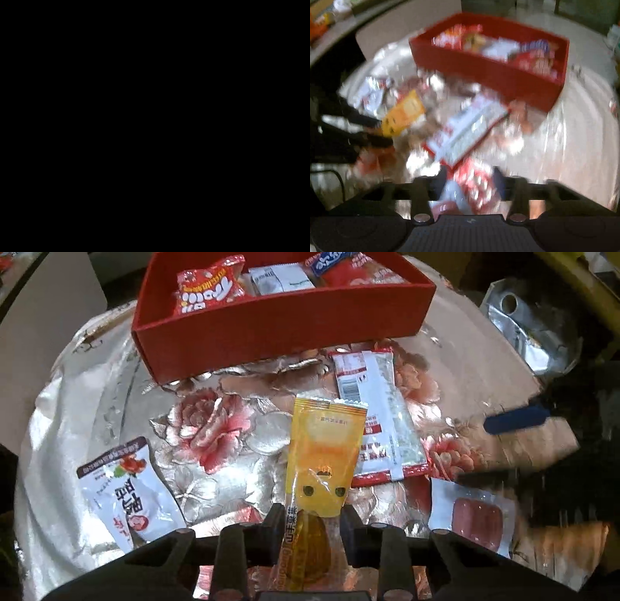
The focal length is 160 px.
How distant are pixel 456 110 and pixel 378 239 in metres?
0.231

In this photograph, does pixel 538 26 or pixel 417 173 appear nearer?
pixel 417 173

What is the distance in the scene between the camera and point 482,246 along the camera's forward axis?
0.132 ft

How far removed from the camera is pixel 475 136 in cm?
22.0

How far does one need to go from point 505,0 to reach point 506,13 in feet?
1.658

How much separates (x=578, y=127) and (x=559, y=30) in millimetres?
1257

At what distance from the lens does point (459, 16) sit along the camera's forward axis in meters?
0.357

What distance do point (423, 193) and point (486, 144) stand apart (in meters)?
0.161

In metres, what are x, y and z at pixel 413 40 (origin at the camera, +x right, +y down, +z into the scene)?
(-0.103, -0.169, 0.277)

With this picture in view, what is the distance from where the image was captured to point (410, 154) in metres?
0.229

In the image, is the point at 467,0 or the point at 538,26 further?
the point at 538,26

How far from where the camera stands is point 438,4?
535mm

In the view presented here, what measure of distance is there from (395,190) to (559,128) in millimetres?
244

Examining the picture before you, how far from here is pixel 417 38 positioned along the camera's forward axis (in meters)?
0.287

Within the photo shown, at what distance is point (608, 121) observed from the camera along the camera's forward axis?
224 mm

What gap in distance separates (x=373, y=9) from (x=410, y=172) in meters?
0.529

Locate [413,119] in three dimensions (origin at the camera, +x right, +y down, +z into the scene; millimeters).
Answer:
(-62, -8, 190)

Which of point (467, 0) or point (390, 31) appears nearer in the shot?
point (390, 31)

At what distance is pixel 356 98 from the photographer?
30.2cm

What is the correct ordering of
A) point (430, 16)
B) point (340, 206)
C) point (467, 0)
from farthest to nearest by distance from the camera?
point (467, 0)
point (430, 16)
point (340, 206)

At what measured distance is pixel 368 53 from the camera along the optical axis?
1.232 ft

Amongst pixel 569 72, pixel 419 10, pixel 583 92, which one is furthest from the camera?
pixel 419 10

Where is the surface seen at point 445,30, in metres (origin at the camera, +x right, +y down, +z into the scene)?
(-0.049, -0.231, 0.344)
